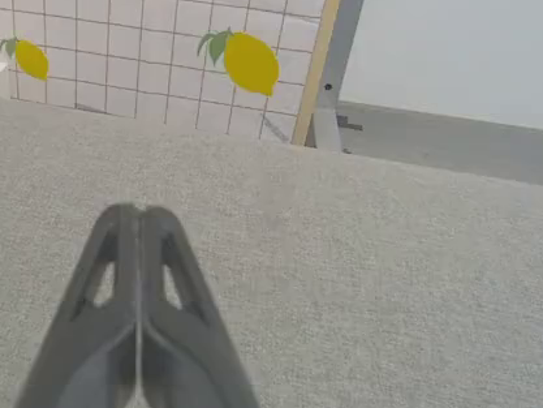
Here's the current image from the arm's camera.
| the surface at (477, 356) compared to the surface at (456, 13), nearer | the surface at (477, 356) |
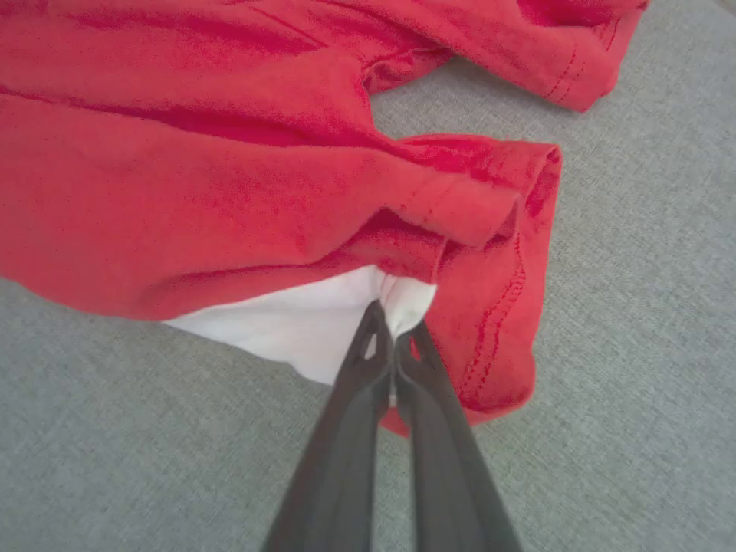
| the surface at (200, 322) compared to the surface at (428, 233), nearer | the surface at (428, 233) |
